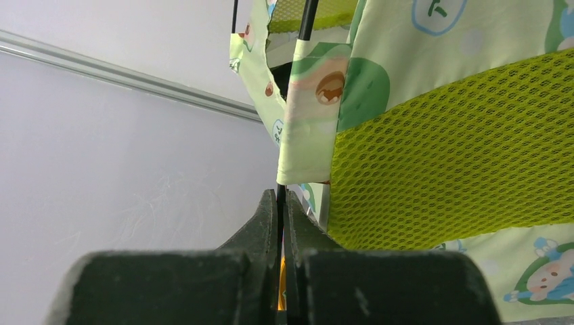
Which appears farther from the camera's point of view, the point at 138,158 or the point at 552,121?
the point at 138,158

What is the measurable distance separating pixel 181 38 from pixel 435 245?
532 millimetres

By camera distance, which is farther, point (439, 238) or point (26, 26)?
point (26, 26)

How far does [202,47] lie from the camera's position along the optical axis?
0.551 meters

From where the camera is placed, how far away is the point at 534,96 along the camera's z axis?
5.17 inches

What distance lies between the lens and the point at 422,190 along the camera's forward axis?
0.152m

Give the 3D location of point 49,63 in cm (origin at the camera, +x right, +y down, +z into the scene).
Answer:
(-45.7, -19.3, 55.8)

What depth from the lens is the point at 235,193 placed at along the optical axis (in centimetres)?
69.8

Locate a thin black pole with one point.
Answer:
(306, 19)

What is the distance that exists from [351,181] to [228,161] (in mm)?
582

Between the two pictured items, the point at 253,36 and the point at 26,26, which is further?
the point at 26,26

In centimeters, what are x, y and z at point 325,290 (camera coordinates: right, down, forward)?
(0.4, 1.4, 3.2)

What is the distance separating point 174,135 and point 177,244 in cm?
23.7

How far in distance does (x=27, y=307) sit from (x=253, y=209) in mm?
444

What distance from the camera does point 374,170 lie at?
14.2cm

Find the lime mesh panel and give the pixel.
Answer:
(453, 149)

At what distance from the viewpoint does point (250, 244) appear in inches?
3.22

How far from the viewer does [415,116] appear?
5.30 inches

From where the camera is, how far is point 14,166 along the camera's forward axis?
1.685 ft
